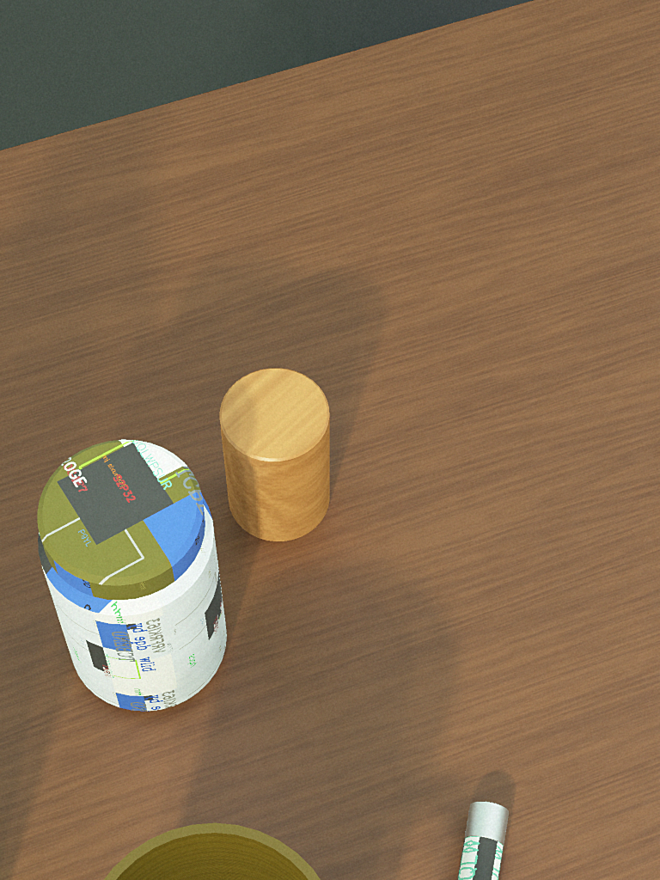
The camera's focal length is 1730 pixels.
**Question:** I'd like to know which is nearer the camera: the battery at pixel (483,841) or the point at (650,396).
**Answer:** the battery at pixel (483,841)

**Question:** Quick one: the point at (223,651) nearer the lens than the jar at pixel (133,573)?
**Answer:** no

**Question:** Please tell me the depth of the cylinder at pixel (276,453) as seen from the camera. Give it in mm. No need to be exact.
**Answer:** about 637 millimetres

